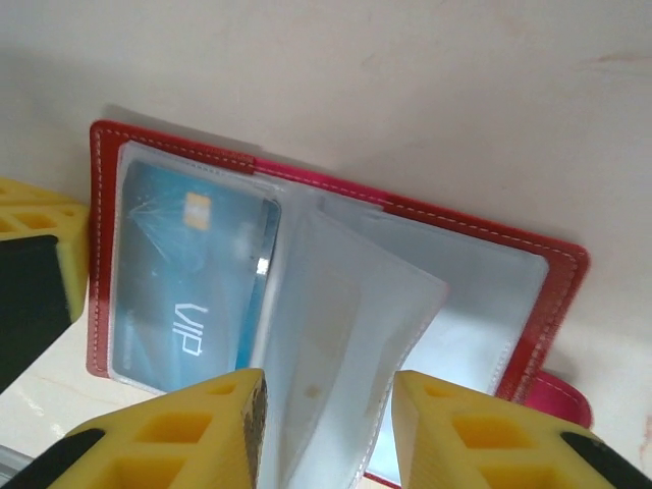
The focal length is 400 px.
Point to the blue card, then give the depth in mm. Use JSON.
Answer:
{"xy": [188, 280], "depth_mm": 139}

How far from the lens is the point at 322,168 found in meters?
0.124

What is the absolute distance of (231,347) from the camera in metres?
0.143

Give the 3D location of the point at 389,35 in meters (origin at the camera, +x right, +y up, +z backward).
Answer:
(0.018, 0.057, -0.109)

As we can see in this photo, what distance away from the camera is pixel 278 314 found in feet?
0.444

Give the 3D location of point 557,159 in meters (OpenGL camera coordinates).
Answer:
(0.063, 0.023, -0.107)

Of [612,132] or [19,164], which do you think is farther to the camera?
[19,164]

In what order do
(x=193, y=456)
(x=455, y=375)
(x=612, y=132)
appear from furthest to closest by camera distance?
(x=455, y=375) > (x=612, y=132) > (x=193, y=456)

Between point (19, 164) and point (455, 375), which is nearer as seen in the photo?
point (455, 375)

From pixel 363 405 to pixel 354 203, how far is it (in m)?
0.066

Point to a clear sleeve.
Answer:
[341, 306]

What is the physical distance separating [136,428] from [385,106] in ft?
0.322

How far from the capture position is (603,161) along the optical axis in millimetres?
104

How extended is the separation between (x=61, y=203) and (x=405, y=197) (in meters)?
0.121

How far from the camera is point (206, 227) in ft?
0.431

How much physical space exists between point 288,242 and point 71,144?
9.0cm

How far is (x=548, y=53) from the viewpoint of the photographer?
10.1cm

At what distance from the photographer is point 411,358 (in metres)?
0.131

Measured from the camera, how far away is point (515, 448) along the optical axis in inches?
2.41
